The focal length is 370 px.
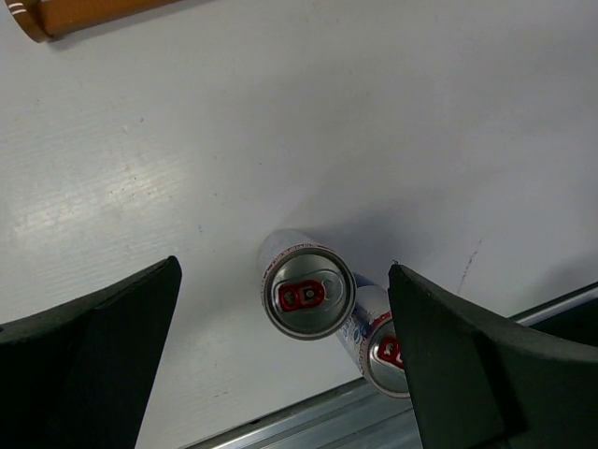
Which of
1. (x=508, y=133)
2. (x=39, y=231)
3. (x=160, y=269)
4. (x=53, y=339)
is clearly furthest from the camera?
(x=508, y=133)

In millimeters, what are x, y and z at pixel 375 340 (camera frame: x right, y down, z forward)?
(43, 63, 204)

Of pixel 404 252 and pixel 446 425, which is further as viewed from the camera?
pixel 404 252

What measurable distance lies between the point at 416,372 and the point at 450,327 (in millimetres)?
33

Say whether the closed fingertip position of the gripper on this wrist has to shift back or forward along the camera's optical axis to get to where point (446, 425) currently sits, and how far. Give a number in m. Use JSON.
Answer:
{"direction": "back", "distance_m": 0.057}

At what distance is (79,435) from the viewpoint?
0.276ft

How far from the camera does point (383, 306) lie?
221 mm

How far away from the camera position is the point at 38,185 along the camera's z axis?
0.297 m

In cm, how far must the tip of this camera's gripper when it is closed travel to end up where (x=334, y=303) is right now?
6.2

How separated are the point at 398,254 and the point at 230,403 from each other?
0.206 metres

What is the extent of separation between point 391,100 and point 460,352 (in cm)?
29.0

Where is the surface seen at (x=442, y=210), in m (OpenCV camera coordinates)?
(0.137, -0.015, 0.345)

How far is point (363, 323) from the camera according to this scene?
0.714 feet

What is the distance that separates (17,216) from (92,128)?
0.094 meters

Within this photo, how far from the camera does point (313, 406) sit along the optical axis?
0.340 m

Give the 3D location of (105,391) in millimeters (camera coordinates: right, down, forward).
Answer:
(-50, 43, 94)

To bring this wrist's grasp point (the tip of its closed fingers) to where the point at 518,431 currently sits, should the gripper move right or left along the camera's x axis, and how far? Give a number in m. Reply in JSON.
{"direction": "right", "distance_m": 0.046}

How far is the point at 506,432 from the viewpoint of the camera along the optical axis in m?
0.069

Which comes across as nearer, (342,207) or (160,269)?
(160,269)

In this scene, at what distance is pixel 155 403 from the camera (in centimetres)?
32.1

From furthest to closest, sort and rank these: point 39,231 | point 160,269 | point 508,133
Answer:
point 508,133
point 39,231
point 160,269

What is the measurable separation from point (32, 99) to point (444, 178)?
361mm

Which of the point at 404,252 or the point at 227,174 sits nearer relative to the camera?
the point at 227,174

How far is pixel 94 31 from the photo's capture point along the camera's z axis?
29.6cm

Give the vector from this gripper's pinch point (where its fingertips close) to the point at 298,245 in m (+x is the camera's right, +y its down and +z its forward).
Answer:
(0.006, -0.008, 0.050)

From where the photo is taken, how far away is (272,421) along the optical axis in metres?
0.335

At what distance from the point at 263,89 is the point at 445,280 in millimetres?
244
